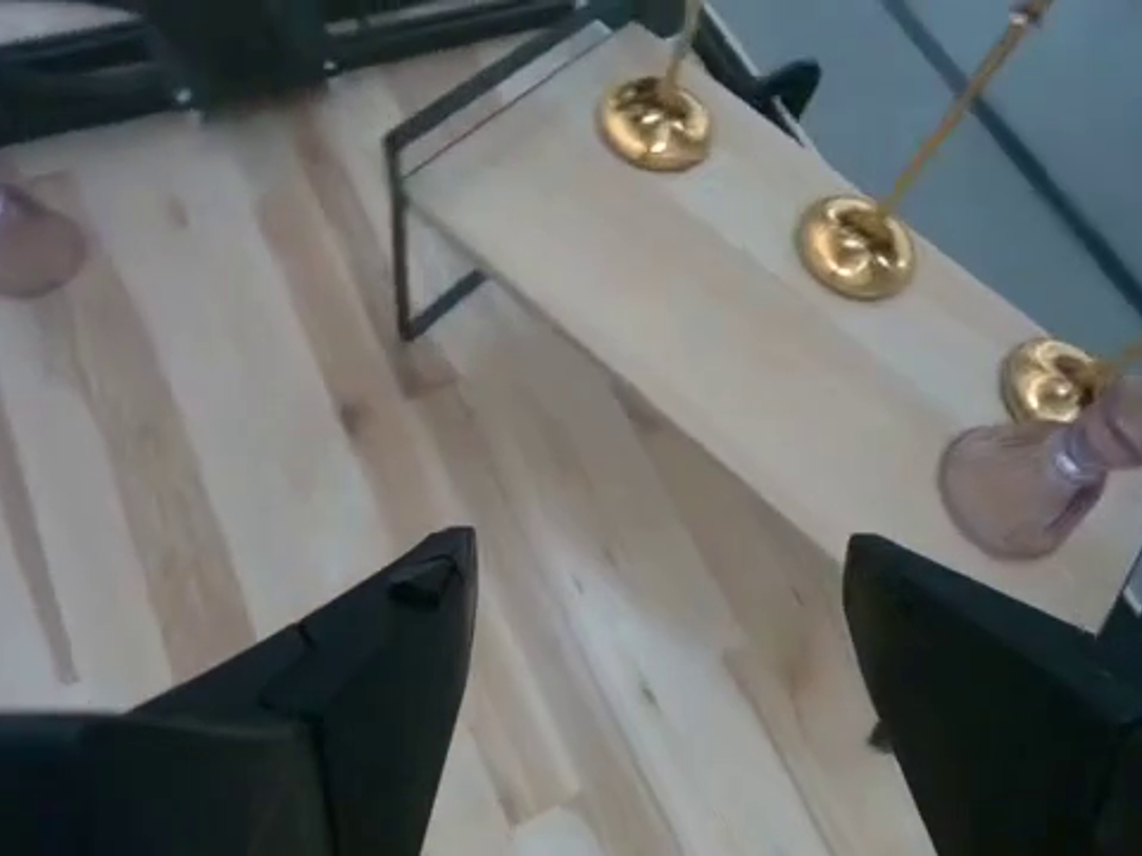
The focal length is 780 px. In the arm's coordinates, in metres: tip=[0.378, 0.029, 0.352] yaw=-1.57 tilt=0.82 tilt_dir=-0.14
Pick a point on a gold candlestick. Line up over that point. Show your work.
Gold candlestick: pixel (852, 234)
Spot straight below the gripper: (513, 740)
Gap right in the picture ≈ 0.164 m
Gap up in the picture ≈ 0.249 m
Picture right, in the arm's axes = (cos(yaw), sin(yaw)) = (cos(-1.57), sin(-1.57)) = (0.001, -1.000)
Picture up, in the arm's axes = (-sin(yaw), cos(yaw)) = (1.000, 0.001)
Move = gap right * picture right + gap up * picture up = 0.164 * (0.001, -1.000) + 0.249 * (1.000, 0.001) = (0.249, -0.164) m
New position = tip + move = (0.378, 0.029) + (0.249, -0.164) = (0.627, -0.135) m
Length of the move = sqrt(0.249^2 + (-0.164)^2) = 0.298 m
Already lined up (within 0.02 m)? 0.298 >= 0.02, so no
